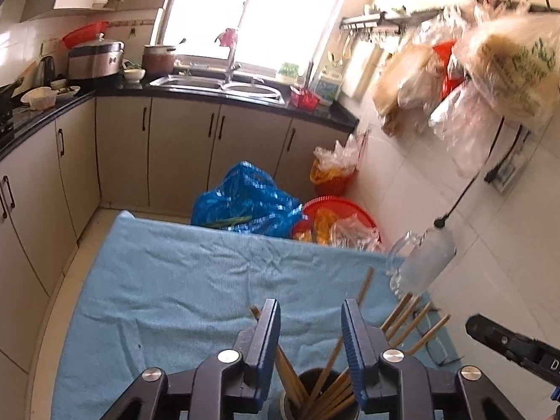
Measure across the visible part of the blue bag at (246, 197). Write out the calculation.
Physical span ~ 29.1 cm
Edge pixels: (207, 191), (302, 206)
Apparent span = sqrt((302 - 207)**2 + (206 - 191)**2) = 96 px
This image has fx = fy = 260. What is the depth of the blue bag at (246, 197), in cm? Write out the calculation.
Depth = focal length * physical span / apparent span = 260 * 29.1 / 96 = 78.8 cm
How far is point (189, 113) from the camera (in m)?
1.068
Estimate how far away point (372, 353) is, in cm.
8.4
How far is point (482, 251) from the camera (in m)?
0.569
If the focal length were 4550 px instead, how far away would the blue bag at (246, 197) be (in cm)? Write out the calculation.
Depth = focal length * physical span / apparent span = 4550 * 29.1 / 96 = 1379.2 cm
